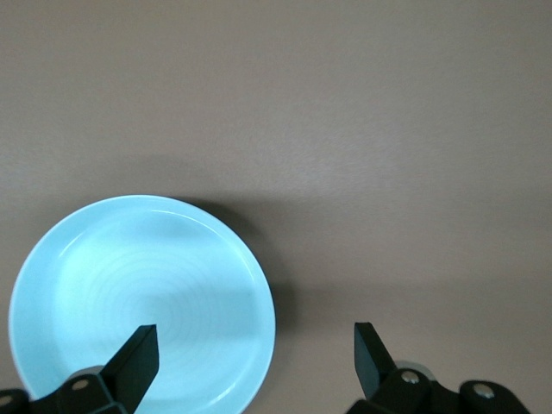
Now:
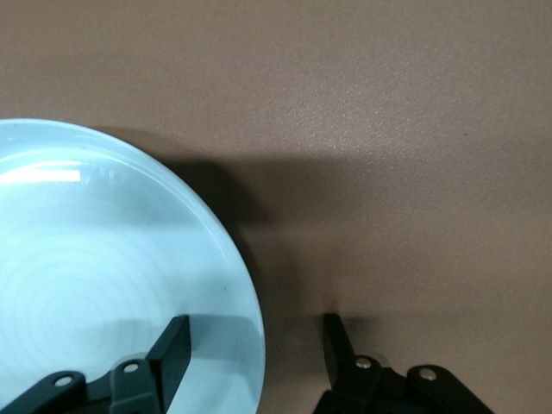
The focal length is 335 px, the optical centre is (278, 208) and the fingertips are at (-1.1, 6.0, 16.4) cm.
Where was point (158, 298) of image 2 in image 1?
[202, 290]
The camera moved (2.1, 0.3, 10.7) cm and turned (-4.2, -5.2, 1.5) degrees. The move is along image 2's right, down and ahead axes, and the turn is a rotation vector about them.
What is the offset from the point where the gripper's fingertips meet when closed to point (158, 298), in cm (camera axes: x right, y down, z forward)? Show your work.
Match in image 1: (202, 290)
Lens distortion: small
Corrected for the turn = (202, 290) rotated by (4.2, 5.2, -1.5) degrees = (236, 265)
Disparity in x = 236 - 158 = 78 px
Pixels from centre = 236 - 278 = -42 px
Depth = (focal length * move right - pixels from centre * move ahead) / disparity = (335 * 2.1 - (-42) * 10.7) / 78 = (703.5 - (-449.4)) / 78 = 1152.9 / 78 = 14.8 cm
Right of the camera = (x - centre x) * depth / focal length = (158 - 278) * 14.8 / 335 = -5.3 cm
Down from the camera = (y - centre y) * depth / focal length = (298 - 208) * 14.8 / 335 = 4.0 cm
From the fingertips = (right, down, depth) - fingertips = (-5.3, 4.0, 14.8) - (-1.1, 6.0, 16.4) = (-4.2, -2.0, -1.6) cm
Between the fingers? no
